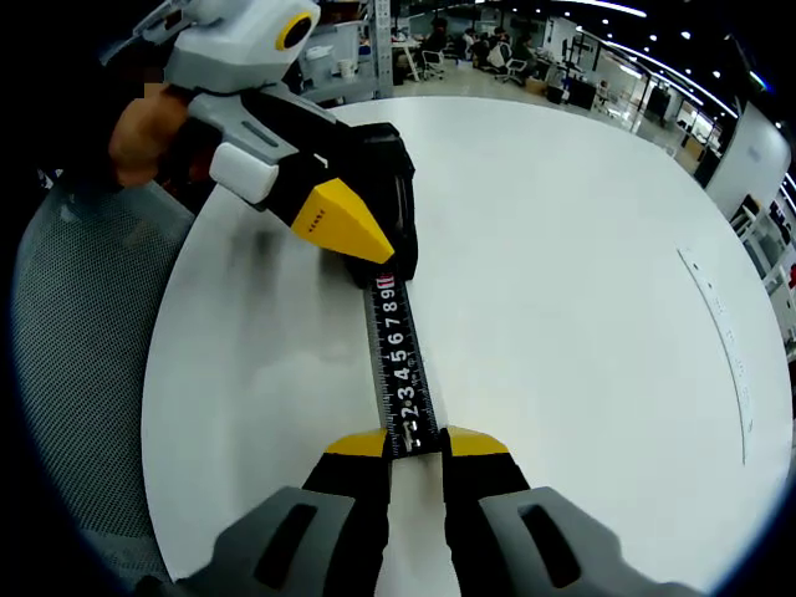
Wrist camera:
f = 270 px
Q1. In this image, is the tape measure narrower than 4 cm?
A1. Yes.

